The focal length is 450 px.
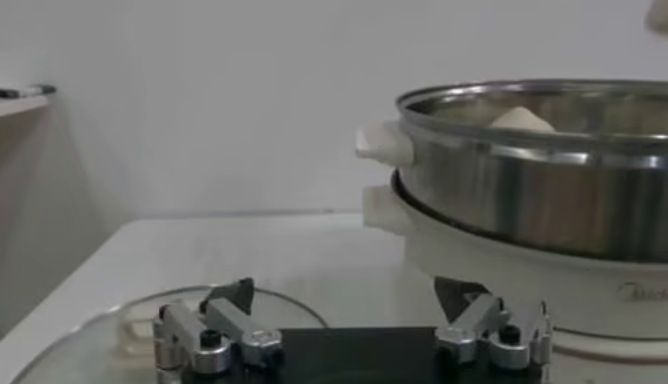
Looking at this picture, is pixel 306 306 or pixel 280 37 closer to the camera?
pixel 306 306

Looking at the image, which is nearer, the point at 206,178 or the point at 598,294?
the point at 598,294

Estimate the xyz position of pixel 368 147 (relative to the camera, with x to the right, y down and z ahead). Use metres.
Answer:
(0.026, -0.035, 0.354)

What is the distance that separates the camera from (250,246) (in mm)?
627

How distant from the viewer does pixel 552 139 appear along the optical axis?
25.5 cm

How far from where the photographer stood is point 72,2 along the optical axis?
628 millimetres

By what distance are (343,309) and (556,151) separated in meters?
0.291

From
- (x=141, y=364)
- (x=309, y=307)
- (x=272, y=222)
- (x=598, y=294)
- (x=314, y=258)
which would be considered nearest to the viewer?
(x=598, y=294)

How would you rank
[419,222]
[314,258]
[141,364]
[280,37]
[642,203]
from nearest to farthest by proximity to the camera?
[642,203], [419,222], [141,364], [314,258], [280,37]

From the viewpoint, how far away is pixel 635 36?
0.643 m

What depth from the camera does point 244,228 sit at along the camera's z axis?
0.683 meters

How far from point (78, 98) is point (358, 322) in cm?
54.3

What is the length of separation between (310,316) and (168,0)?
0.484 meters

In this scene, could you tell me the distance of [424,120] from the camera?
12.58 inches

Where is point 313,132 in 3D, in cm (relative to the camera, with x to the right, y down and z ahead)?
(-3.3, -9.2, 69.2)

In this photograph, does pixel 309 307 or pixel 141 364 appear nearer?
pixel 141 364

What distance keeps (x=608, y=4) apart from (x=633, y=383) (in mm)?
550

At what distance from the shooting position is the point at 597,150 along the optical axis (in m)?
0.247

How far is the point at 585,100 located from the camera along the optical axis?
18.69 inches

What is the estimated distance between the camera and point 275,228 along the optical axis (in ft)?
2.231

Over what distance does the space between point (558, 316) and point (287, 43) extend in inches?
20.08

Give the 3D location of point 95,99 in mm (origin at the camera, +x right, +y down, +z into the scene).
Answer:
(-366, -142, 673)

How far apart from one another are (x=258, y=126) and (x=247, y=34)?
13.5cm
